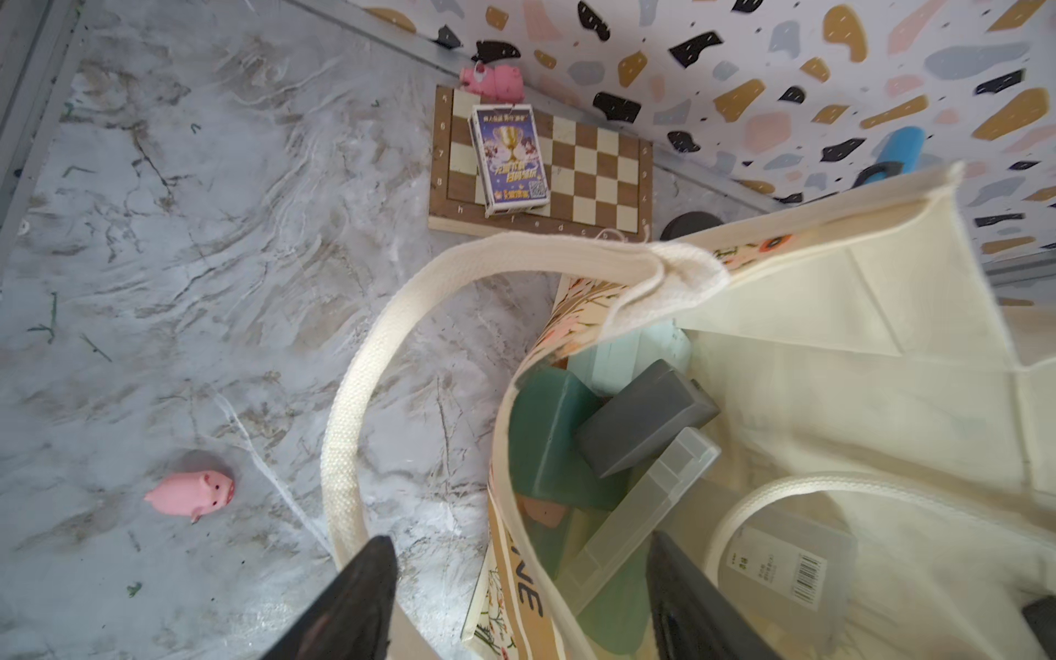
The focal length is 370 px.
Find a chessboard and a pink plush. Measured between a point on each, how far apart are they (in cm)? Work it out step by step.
Chessboard: at (599, 163), depth: about 38.7 cm
Pink plush: at (192, 493), depth: about 27.4 cm
Offset in the image plane: about 42.9 cm
Depth offset = 38.7 - 27.4 = 11.3 cm
Distance = sqrt(offset in the image plane^2 + depth offset^2) = sqrt(42.9^2 + 11.3^2) = 44.4 cm
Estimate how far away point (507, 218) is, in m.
0.358
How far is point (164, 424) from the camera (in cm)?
29.2
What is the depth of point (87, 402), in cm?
28.0
